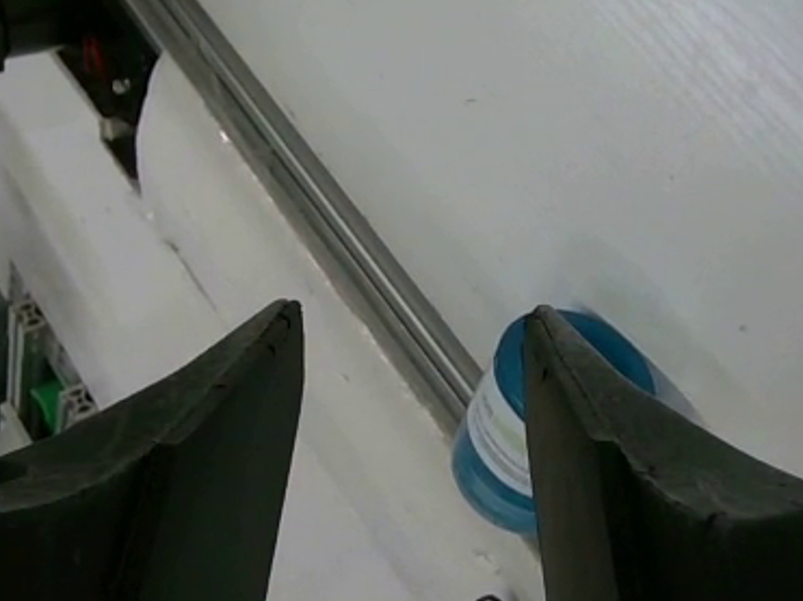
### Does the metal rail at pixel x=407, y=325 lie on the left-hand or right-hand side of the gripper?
Left

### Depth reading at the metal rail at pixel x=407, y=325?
17.8 inches

